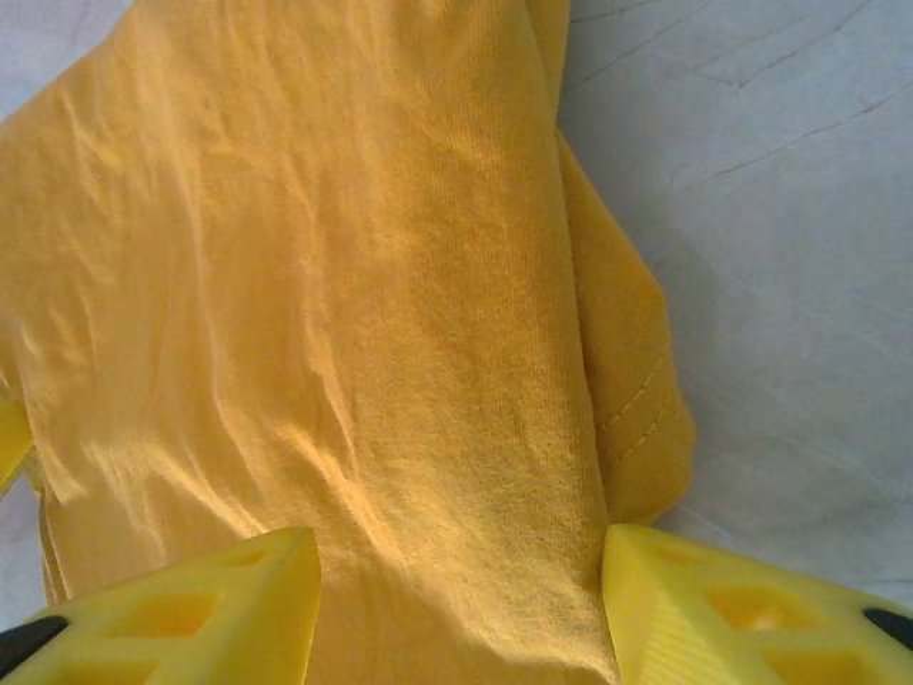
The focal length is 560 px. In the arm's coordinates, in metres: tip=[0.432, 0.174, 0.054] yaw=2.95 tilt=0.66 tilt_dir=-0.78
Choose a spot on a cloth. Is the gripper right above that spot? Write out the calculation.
Cloth: at (357, 286)
Spot straight below the gripper: (493, 529)
Gap right in the picture ≈ -0.032 m
Gap up in the picture ≈ 0.045 m
Picture right, in the arm's axes = (cos(yaw), sin(yaw)) = (cos(2.95), sin(2.95)) = (-0.982, 0.190)
Picture up, in the arm's axes = (-sin(yaw), cos(yaw)) = (-0.190, -0.982)
Move = gap right × picture right + gap up × picture up = -0.032 × (-0.982, 0.190) + 0.045 × (-0.190, -0.982) = (0.023, -0.050) m
Target = tip + move = (0.432, 0.174) + (0.023, -0.050) = (0.455, 0.124) m
Length of the move = √(0.023² + (-0.050)²) = 0.055 m
Lined up (within 0.02 m)? 0.055 ≥ 0.02, so no
